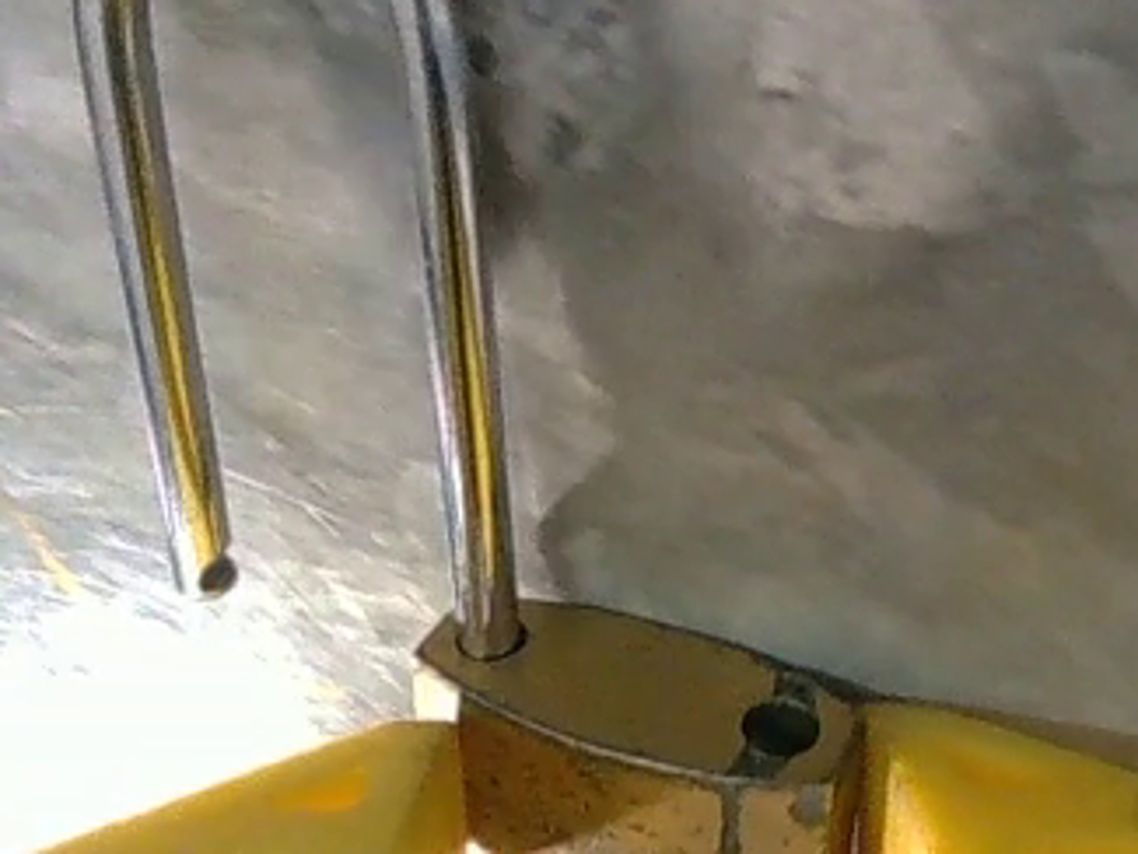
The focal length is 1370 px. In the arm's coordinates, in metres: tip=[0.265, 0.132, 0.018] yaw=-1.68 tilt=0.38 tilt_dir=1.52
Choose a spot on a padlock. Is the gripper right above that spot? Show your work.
Padlock: at (639, 838)
Spot straight below the gripper: (665, 776)
Offset right in the image ≈ 0.000 m
Offset up in the image ≈ 0.001 m
Image right, in the arm's axes = (cos(yaw), sin(yaw)) = (cos(-1.68), sin(-1.68)) = (-0.109, -0.994)
Image up, in the arm's axes = (-sin(yaw), cos(yaw)) = (0.994, -0.109)
Move = offset right × image right + offset up × image up = 0.000 × (-0.109, -0.994) + 0.001 × (0.994, -0.109) = (0.001, 0.000) m
Target = tip + move = (0.265, 0.132) + (0.001, 0.000) = (0.266, 0.132) m
Length of the move = √(0.001² + 0.000²) = 0.001 m
Lined up (within 0.02 m)? 0.001 < 0.02, so yes
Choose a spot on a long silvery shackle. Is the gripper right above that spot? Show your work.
Long silvery shackle: at (442, 295)
Spot straight below the gripper: (665, 776)
Offset right in the image ≈ -0.014 m
Offset up in the image ≈ 0.035 m
Image right, in the arm's axes = (cos(yaw), sin(yaw)) = (cos(-1.68), sin(-1.68)) = (-0.109, -0.994)
Image up, in the arm's axes = (-sin(yaw), cos(yaw)) = (0.994, -0.109)
Move = offset right × image right + offset up × image up = -0.014 × (-0.109, -0.994) + 0.035 × (0.994, -0.109) = (0.036, 0.010) m
Target = tip + move = (0.265, 0.132) + (0.036, 0.010) = (0.301, 0.142) m
Length of the move = √(0.036² + 0.010²) = 0.037 m
Lined up (within 0.02 m)? 0.037 ≥ 0.02, so no
